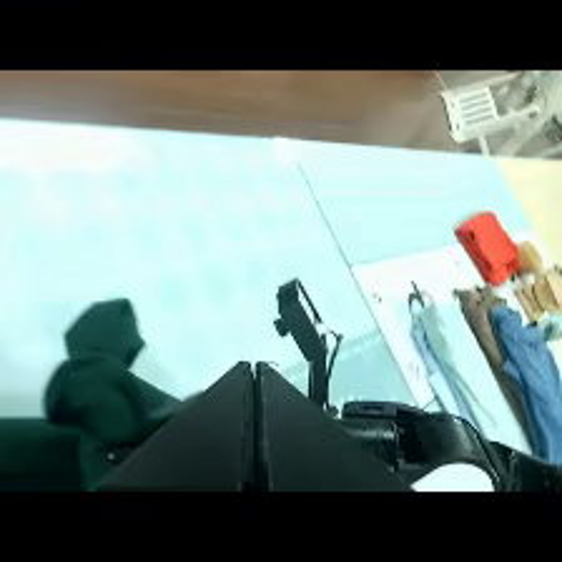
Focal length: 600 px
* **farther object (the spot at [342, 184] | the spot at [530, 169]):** The spot at [530, 169]
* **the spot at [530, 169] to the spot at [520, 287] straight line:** 0.8 m
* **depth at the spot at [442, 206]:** 1.4 m
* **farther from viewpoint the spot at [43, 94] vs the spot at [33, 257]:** The spot at [43, 94]
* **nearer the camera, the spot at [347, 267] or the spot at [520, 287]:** The spot at [347, 267]
